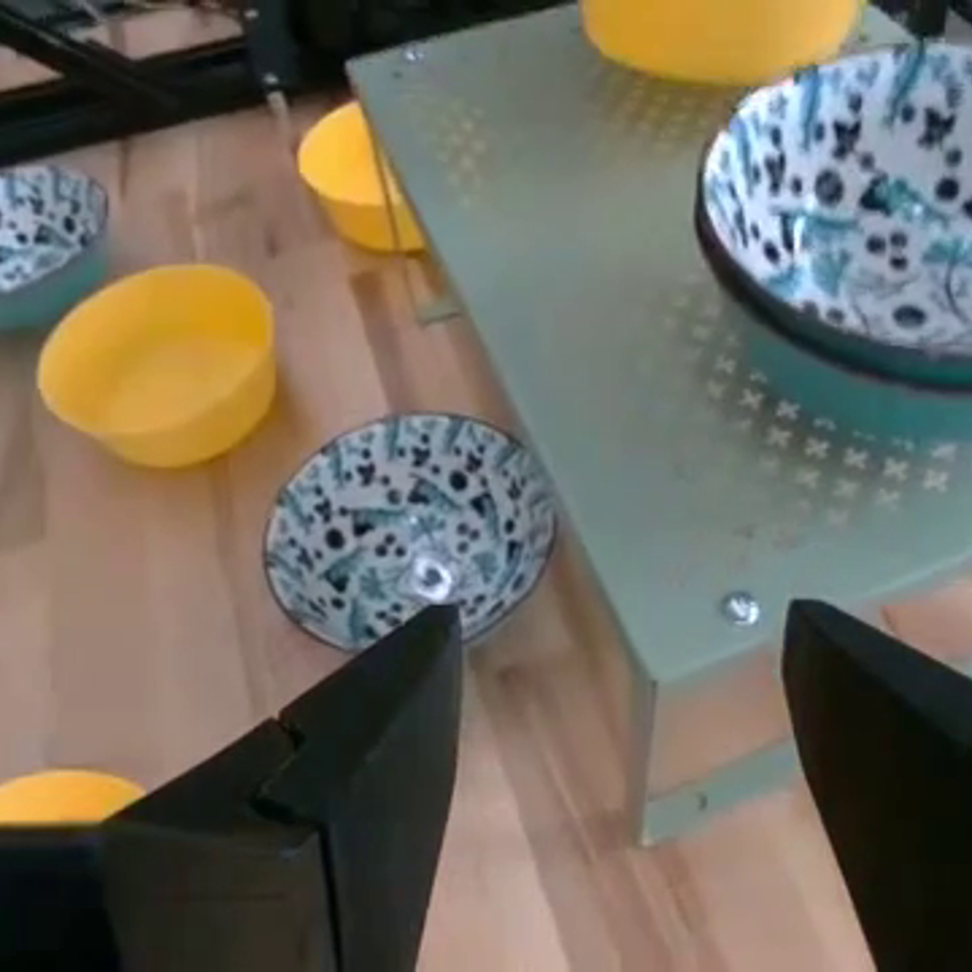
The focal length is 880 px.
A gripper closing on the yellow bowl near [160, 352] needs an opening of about 12 centimetres.
